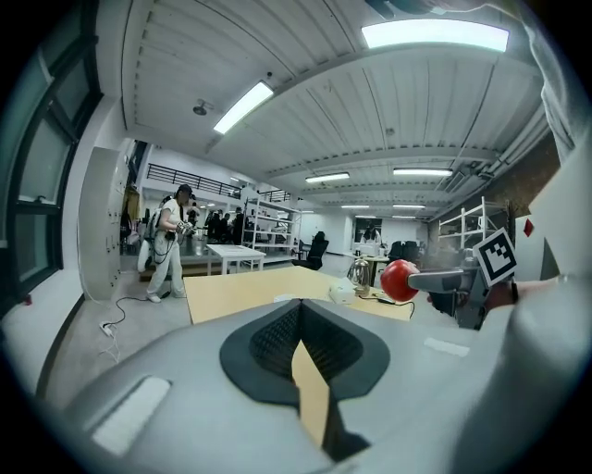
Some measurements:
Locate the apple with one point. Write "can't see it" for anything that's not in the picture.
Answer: column 400, row 280
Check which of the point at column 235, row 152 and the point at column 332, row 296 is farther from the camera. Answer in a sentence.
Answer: I'd go with the point at column 235, row 152.
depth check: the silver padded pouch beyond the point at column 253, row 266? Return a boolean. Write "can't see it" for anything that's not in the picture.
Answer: can't see it
